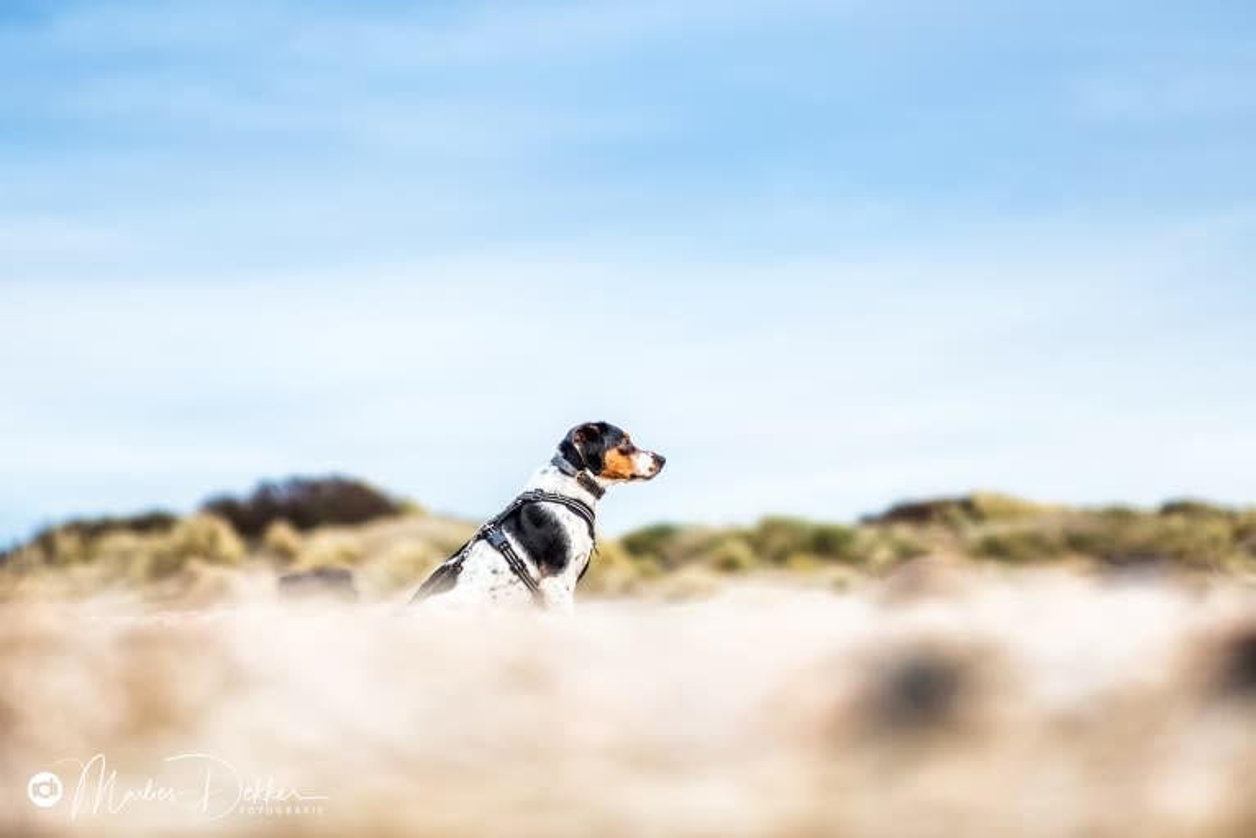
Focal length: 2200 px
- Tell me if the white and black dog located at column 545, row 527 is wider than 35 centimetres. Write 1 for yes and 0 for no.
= 0
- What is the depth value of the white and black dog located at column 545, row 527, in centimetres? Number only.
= 420
